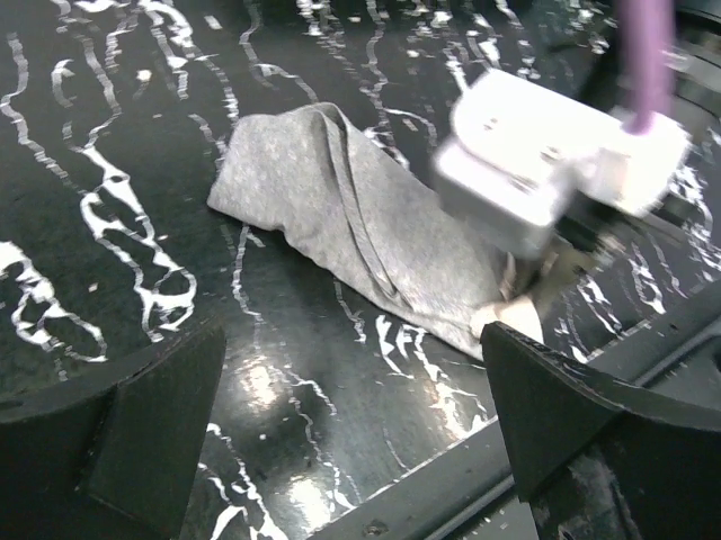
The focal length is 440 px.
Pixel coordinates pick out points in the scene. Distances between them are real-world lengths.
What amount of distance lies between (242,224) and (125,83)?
99 millimetres

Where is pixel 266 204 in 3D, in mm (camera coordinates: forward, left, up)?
(233, 51, 37)

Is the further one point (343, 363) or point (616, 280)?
point (616, 280)

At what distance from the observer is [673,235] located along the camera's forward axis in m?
0.16

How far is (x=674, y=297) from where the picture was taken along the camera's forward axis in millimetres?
366

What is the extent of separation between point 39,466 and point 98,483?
1.7cm

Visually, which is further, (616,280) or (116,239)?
(616,280)

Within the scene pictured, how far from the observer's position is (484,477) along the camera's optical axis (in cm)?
25.7

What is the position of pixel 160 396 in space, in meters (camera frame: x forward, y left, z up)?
(0.100, 0.046, -0.028)

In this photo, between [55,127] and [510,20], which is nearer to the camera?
[55,127]

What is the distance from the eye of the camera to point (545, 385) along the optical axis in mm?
100

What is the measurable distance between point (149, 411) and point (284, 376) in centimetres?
13.3

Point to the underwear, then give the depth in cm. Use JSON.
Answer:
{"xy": [337, 226], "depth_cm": 24.6}

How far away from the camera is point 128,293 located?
0.683 feet

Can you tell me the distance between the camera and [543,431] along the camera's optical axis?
10.1cm

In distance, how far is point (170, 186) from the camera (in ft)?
0.75

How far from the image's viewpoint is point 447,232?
27.3 cm

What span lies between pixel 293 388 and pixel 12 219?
15.2 centimetres
